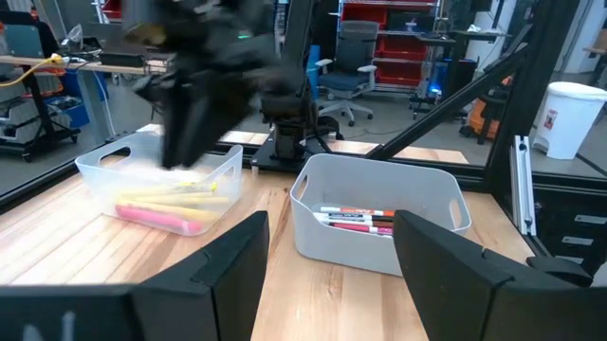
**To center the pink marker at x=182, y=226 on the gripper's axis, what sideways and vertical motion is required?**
Left: 17.0 cm; down: 14.4 cm.

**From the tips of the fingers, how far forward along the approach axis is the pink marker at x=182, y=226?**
25.0 cm.

